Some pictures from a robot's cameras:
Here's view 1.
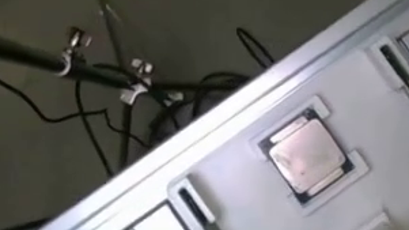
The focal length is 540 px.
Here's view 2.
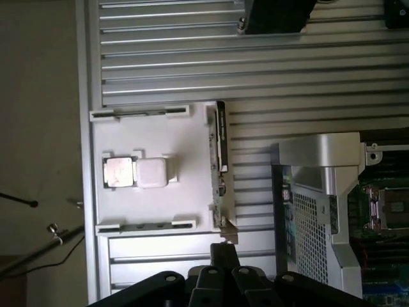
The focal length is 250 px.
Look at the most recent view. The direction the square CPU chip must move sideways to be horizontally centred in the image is right.
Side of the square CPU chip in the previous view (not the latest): right.
